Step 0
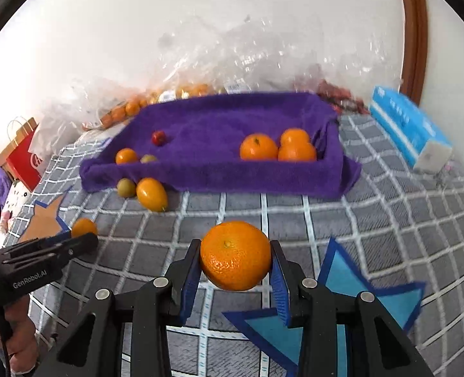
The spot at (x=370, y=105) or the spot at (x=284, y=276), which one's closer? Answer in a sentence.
Comparing how far the spot at (x=284, y=276) and the spot at (x=370, y=105) are from the camera, the nearer is the spot at (x=284, y=276).

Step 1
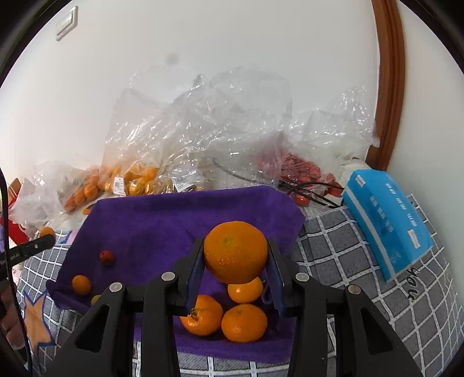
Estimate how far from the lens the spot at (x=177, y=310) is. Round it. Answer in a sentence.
The estimated depth of the spot at (x=177, y=310) from the camera is 6 cm.

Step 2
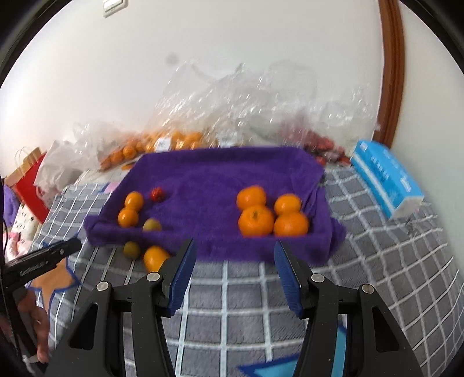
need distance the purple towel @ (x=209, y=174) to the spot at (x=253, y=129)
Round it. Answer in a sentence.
The vector from the purple towel @ (x=209, y=174) to the spot at (x=253, y=129) has a length of 13 cm.

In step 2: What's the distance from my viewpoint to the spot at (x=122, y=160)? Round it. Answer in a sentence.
Relative to the camera, the spot at (x=122, y=160) sits at a depth of 41 cm.

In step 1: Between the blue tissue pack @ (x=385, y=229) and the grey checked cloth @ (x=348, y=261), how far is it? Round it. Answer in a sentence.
The Euclidean distance from the grey checked cloth @ (x=348, y=261) to the blue tissue pack @ (x=385, y=229) measures 6 cm.

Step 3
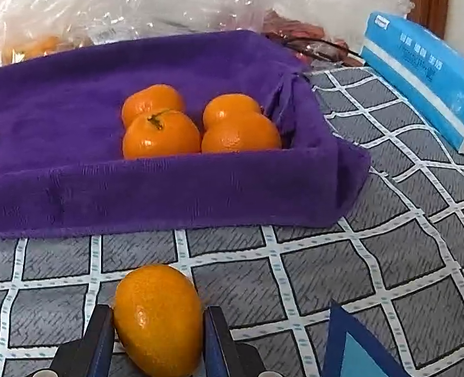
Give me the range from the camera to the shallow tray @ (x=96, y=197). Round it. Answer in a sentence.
The distance between the lens and the shallow tray @ (x=96, y=197) is 15 cm.

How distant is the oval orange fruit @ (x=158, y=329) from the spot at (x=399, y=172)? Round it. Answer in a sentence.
The oval orange fruit @ (x=158, y=329) lies at a distance from the spot at (x=399, y=172) of about 18 cm.

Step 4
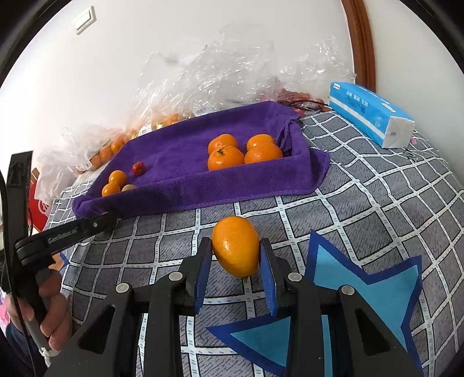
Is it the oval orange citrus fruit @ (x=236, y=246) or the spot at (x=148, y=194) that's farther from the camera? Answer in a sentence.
Measured from the camera, the farther of the oval orange citrus fruit @ (x=236, y=246) and the spot at (x=148, y=194) is the spot at (x=148, y=194).

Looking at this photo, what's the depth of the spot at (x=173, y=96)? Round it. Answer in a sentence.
The spot at (x=173, y=96) has a depth from the camera of 37 cm.

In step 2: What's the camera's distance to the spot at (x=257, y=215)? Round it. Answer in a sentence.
The distance between the lens and the spot at (x=257, y=215) is 20 cm.

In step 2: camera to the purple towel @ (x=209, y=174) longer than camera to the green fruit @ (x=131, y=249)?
Yes

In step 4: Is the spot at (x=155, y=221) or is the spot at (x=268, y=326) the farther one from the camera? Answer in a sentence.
Of the spot at (x=155, y=221) and the spot at (x=268, y=326), the one with the larger depth is the spot at (x=155, y=221).

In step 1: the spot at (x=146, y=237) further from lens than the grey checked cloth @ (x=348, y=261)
Yes

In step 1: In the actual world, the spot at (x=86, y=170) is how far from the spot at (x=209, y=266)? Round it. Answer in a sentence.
As the crow flies, the spot at (x=86, y=170) to the spot at (x=209, y=266) is 44 cm.

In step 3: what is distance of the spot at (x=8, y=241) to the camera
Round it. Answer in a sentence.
The depth at the spot at (x=8, y=241) is 15 cm.

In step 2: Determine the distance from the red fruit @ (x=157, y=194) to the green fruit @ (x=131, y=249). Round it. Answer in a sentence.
The 3D distance between the red fruit @ (x=157, y=194) and the green fruit @ (x=131, y=249) comes to 11 cm.

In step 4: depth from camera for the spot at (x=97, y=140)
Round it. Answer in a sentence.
The camera sees the spot at (x=97, y=140) at a depth of 35 cm.

